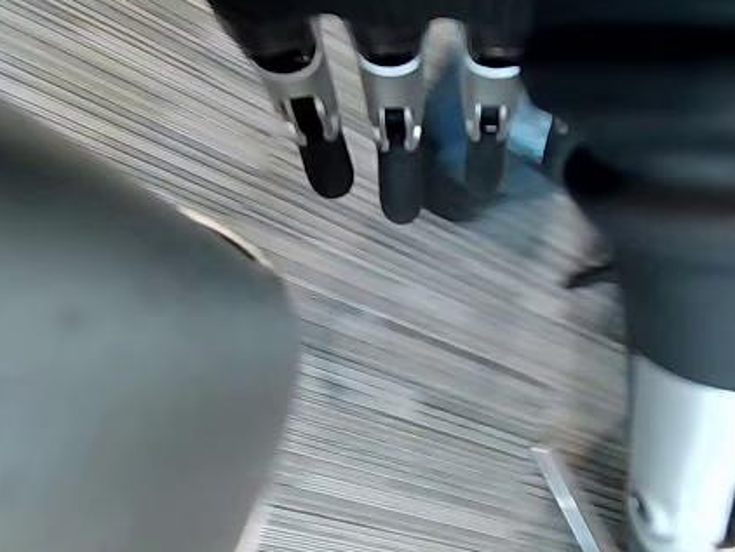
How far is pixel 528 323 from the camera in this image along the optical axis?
2.351ft

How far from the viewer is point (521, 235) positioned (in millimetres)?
730

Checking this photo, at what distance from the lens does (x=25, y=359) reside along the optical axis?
8.6 centimetres

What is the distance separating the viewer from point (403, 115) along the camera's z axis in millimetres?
154

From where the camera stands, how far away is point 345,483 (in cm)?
61.7

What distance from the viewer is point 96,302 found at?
0.311 ft

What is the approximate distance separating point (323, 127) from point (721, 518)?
128mm

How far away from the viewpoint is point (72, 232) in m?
0.10

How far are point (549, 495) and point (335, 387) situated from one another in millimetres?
343

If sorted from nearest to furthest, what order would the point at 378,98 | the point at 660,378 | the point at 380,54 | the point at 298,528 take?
the point at 660,378 → the point at 380,54 → the point at 378,98 → the point at 298,528

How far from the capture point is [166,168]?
60.5cm

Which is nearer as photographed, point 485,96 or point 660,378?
point 660,378

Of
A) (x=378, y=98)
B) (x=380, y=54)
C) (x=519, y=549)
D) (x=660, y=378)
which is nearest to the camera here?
(x=660, y=378)

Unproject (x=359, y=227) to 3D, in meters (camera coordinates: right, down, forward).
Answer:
(-0.006, -0.059, 0.660)

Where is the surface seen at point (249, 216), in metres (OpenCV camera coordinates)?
(-0.125, -0.064, 0.623)

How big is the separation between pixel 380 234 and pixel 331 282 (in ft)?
0.29

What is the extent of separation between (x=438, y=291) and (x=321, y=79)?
1.838 feet

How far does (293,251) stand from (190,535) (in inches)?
21.00

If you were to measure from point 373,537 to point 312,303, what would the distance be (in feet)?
0.93

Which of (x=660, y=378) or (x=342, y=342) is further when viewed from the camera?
(x=342, y=342)

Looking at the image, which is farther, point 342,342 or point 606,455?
point 606,455

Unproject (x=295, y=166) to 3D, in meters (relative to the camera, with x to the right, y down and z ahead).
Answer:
(-0.079, -0.126, 0.646)

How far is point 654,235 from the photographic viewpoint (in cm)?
4.8
